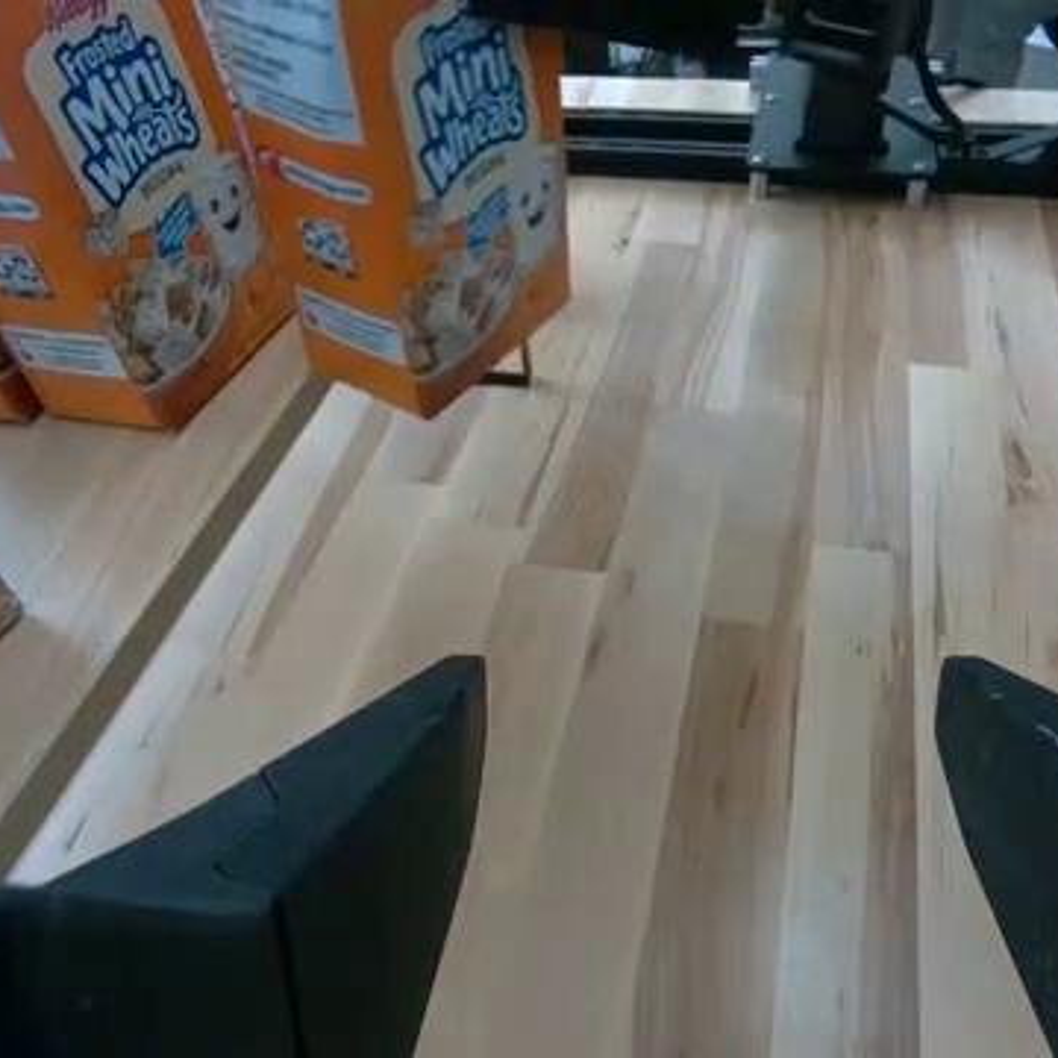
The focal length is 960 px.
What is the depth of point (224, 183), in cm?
27.0
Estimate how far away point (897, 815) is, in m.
0.338
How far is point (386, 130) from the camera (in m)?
0.206
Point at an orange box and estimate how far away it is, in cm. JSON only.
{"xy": [401, 92], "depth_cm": 20.6}
